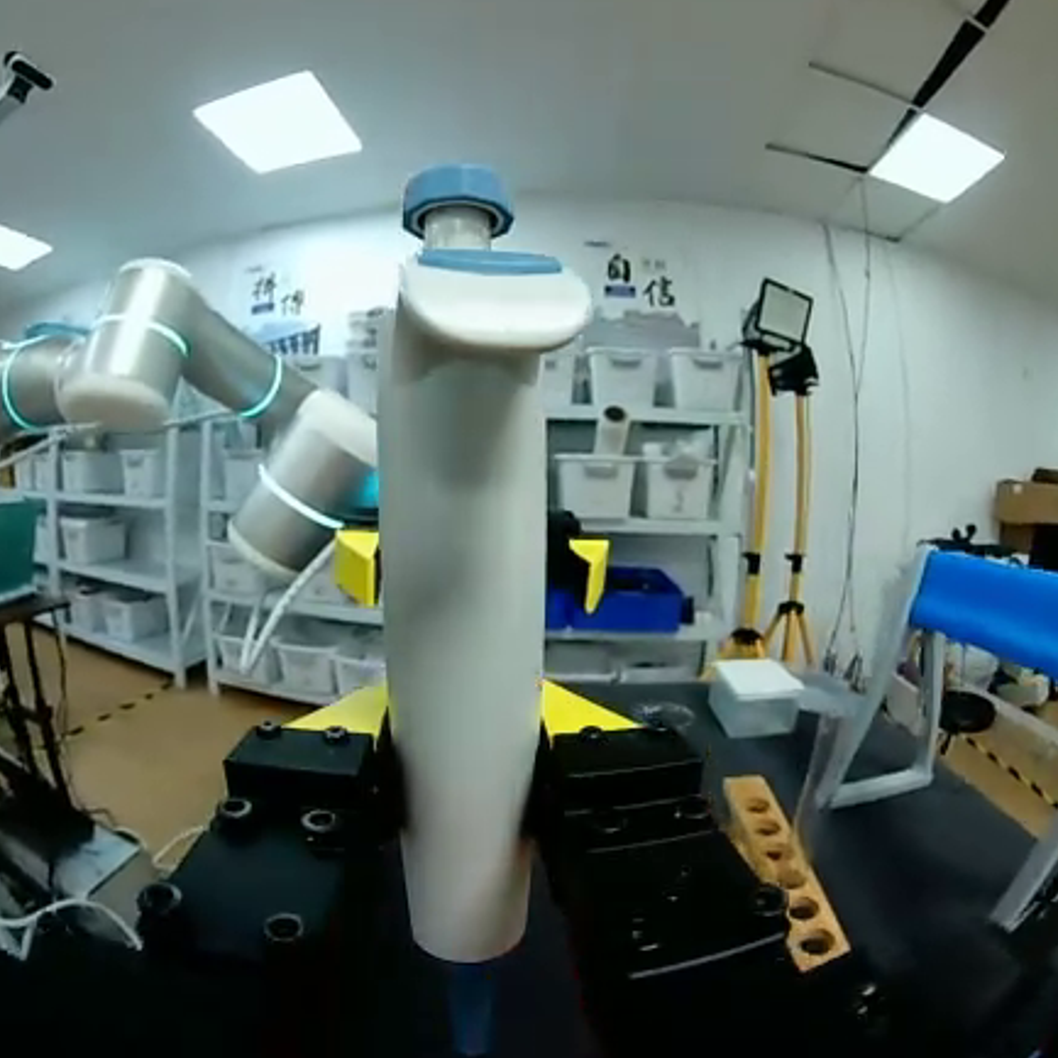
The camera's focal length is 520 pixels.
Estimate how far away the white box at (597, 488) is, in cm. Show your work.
True size ≈ 23.3 cm
Edges: (597, 455), (597, 519)
Size in the image = 519 - 455 = 64 px
Distance = focal length × true size / size in the image = 520 × 23.3 / 64 = 189.3 cm
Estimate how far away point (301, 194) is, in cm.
241.2
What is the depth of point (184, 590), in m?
2.440
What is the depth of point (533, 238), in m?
2.444
